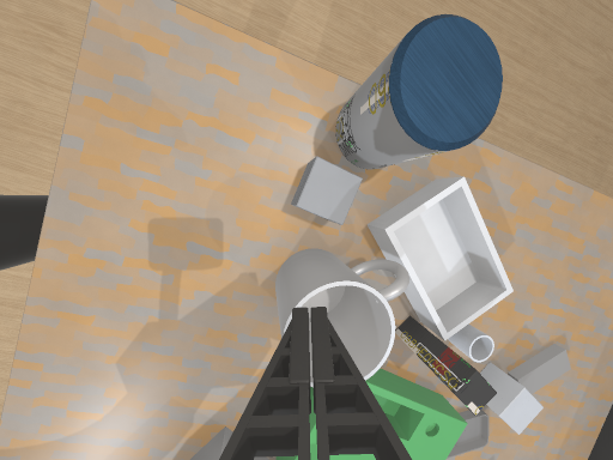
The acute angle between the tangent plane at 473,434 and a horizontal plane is 1°.
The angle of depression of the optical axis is 77°.
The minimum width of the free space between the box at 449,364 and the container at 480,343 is 2.1 cm.
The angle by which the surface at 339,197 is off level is 0°.
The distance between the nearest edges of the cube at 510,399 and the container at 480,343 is 6.6 cm.
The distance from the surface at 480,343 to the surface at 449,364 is 9.3 cm.
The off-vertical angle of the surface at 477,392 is 90°.
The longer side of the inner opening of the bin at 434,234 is 12.7 cm.
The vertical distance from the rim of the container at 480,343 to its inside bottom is 3.8 cm.
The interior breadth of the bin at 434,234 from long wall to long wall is 7.9 cm.
